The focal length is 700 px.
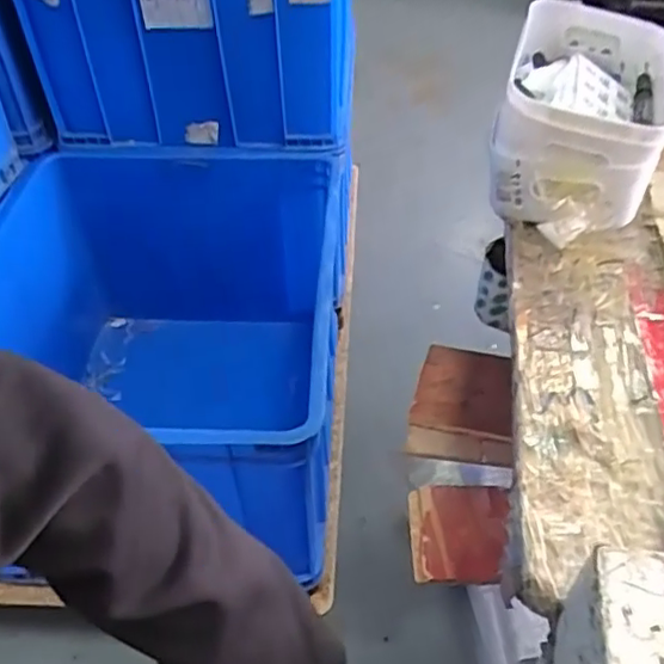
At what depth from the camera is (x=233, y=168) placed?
116.7cm

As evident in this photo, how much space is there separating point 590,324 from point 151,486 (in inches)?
15.53

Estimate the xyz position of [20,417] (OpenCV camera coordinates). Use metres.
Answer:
(-0.120, 0.033, 0.268)

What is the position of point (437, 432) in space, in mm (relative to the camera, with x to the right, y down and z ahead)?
(113, 109, 746)

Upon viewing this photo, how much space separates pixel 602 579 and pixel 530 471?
13.6cm

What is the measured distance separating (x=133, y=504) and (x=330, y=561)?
0.770 m

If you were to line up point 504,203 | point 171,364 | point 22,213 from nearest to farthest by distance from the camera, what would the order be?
point 504,203, point 22,213, point 171,364

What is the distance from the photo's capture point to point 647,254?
0.625 meters

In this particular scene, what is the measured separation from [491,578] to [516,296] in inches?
9.66

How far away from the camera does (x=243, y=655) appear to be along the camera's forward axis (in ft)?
1.075

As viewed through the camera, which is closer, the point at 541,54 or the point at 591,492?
the point at 591,492

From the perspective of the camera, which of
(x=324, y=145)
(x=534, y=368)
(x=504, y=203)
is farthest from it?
(x=324, y=145)

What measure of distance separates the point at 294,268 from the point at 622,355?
0.838m

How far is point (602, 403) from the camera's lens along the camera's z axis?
498mm

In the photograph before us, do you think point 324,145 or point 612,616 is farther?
point 324,145

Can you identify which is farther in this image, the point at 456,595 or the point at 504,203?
the point at 456,595

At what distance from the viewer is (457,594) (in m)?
1.031

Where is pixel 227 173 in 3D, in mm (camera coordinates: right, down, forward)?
(-170, -256, 1168)

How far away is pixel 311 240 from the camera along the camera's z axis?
126.0 centimetres

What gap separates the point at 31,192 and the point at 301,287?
497mm

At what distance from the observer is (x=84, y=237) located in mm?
1305

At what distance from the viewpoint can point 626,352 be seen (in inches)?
20.99

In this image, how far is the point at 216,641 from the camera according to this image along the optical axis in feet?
1.052
